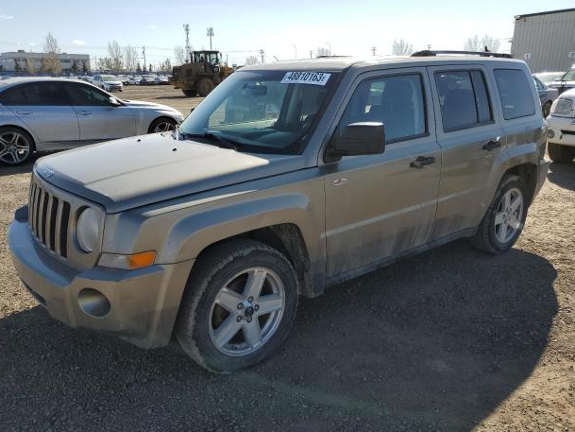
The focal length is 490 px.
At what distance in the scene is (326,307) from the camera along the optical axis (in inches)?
154

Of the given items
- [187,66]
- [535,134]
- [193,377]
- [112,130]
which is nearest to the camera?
[193,377]

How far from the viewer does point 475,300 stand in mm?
4079

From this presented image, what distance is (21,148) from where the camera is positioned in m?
8.85

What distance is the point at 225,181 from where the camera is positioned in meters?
2.81

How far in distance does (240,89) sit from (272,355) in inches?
83.4

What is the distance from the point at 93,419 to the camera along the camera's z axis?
266 centimetres

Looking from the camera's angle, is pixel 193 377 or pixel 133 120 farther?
pixel 133 120

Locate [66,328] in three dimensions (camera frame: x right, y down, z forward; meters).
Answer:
(-1.58, 0.80, 3.50)

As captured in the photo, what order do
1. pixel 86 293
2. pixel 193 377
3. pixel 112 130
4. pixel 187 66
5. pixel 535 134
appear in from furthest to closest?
1. pixel 187 66
2. pixel 112 130
3. pixel 535 134
4. pixel 193 377
5. pixel 86 293

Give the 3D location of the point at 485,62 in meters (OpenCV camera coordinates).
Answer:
(1.80, -1.39, 4.49)

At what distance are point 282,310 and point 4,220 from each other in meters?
4.24

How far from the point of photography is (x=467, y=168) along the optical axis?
13.8 ft

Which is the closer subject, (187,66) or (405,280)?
(405,280)

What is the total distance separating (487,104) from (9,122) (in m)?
7.89

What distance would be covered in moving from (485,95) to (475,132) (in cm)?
45

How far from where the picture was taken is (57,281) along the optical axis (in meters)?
2.65

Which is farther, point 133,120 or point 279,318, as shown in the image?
point 133,120

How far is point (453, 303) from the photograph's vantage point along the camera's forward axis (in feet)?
13.1

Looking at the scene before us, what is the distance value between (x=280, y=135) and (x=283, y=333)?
1323mm

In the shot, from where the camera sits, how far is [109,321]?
8.39 feet

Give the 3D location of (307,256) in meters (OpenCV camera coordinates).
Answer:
(0.13, 0.27, 3.23)

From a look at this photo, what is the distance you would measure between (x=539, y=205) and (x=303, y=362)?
498cm
